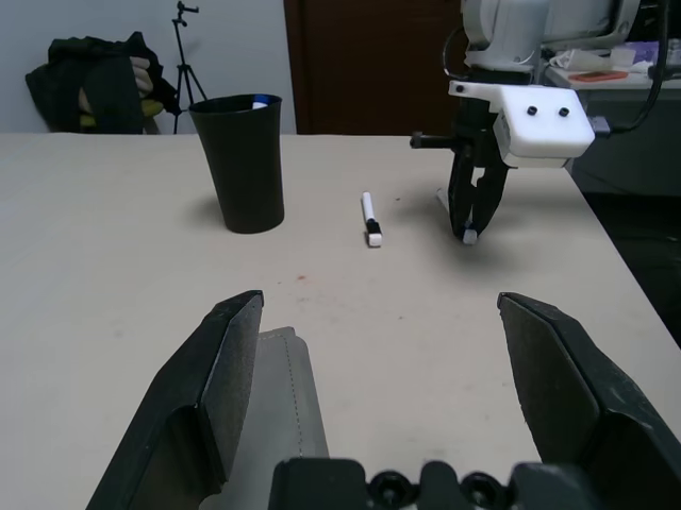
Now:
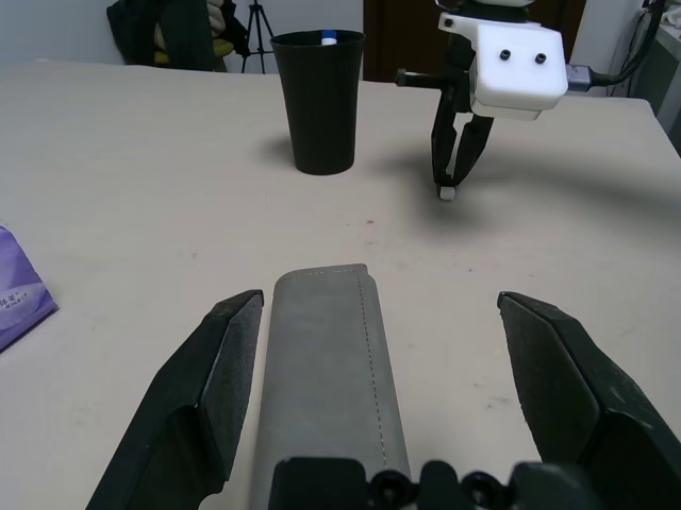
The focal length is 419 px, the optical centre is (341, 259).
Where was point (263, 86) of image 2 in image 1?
[190, 148]
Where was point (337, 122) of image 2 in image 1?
[263, 182]
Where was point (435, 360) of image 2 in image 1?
[372, 416]
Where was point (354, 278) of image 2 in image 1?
[282, 343]
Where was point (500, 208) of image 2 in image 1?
[426, 252]
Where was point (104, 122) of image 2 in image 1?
[21, 194]
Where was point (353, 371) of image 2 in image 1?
[286, 442]
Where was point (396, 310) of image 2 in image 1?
[331, 368]
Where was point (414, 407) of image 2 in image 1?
hidden
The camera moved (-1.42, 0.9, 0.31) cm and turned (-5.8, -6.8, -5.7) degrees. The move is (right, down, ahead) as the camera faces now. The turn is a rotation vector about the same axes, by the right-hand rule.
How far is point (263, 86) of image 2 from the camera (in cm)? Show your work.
Same point in image 1: (190, 148)
Lens distortion: small
With the camera's turn undone = (190, 148) rotated by (5.8, 6.8, 5.7) degrees = (254, 94)
Parallax in x = 254 − 263 = -9 px, too small to triangulate
Depth ≈ 67.5 cm
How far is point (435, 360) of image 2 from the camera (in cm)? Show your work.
Same point in image 1: (372, 416)
Lens distortion: small
With the camera's turn undone = (372, 416) rotated by (5.8, 6.8, 5.7) degrees = (407, 376)
Parallax in x = 407 − 435 = -28 px
Pixels from centre = 407 − 341 = 66 px
Depth = (focal length × move right − pixels from centre × move ahead) / parallax = (419 × (-1.42) − 66 × 0.31) / (-28) = (-594.98 − 20.46) / (-28) = -615.44 / (-28) = 22.0 cm
